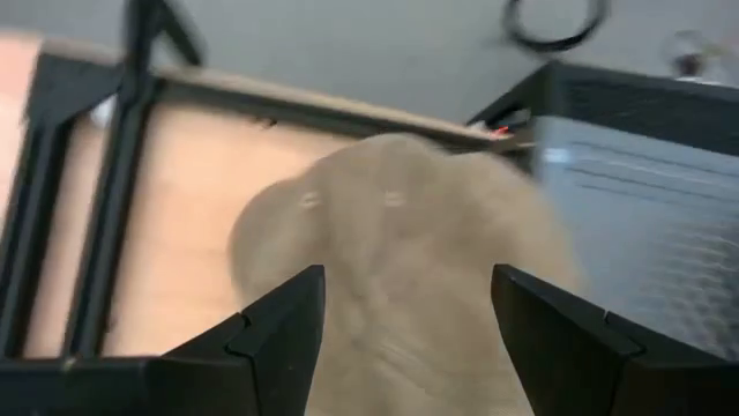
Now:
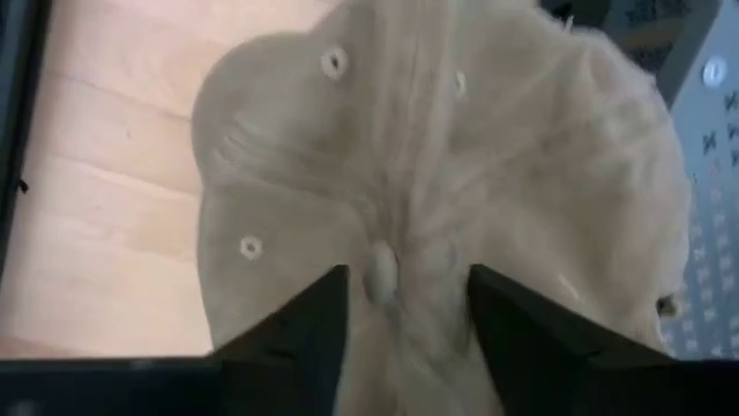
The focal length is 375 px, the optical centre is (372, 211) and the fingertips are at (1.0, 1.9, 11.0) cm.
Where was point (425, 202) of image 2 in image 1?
[383, 274]
